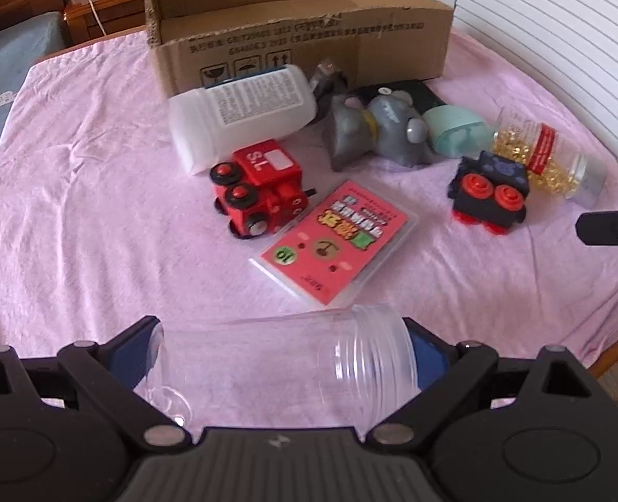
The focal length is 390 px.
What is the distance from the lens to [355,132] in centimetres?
23.0

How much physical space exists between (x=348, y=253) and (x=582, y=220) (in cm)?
13.7

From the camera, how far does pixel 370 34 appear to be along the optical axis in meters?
0.265

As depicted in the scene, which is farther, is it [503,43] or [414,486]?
[503,43]

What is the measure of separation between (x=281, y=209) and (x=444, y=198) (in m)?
0.110

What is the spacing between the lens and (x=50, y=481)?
0.041 m

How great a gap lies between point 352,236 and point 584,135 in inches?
10.74

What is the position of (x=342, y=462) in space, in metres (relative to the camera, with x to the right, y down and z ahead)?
(0.006, 0.034, 0.055)

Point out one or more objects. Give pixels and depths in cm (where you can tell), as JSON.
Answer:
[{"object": "red toy train", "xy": [260, 192], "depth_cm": 20.8}, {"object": "clear jar", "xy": [278, 364]}, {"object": "pink cloth", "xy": [85, 192], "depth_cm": 24.1}, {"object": "brown cardboard box", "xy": [299, 36], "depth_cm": 24.6}, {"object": "pink card pack", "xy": [333, 239], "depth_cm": 21.0}]

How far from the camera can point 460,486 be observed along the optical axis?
48 millimetres

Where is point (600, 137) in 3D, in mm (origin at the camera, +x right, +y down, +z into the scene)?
(450, -162, 451)

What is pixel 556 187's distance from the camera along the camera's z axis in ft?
0.758

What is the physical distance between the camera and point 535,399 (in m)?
0.067

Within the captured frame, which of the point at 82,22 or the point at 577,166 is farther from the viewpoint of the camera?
the point at 82,22

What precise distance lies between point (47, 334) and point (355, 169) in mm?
218

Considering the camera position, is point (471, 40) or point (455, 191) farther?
point (471, 40)

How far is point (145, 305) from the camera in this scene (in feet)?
0.636

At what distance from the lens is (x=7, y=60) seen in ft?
1.864
